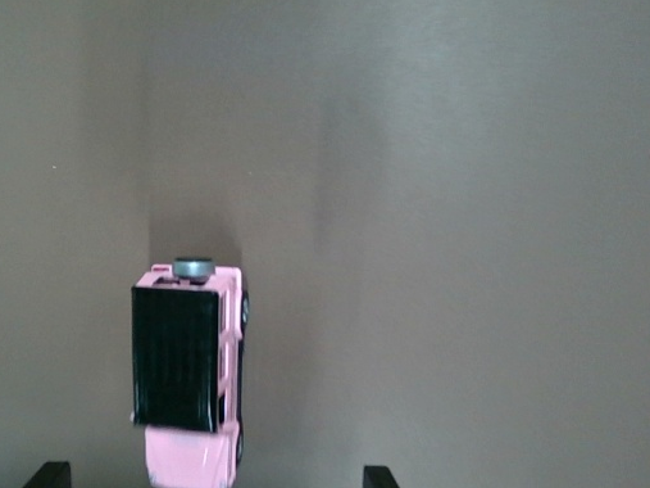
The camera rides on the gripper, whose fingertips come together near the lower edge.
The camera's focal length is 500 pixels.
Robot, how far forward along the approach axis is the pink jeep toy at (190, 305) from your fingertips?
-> 1.1 centimeters
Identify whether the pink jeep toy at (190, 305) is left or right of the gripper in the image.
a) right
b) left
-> b
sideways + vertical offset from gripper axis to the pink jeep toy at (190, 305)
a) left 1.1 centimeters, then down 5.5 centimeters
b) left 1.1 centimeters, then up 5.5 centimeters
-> b
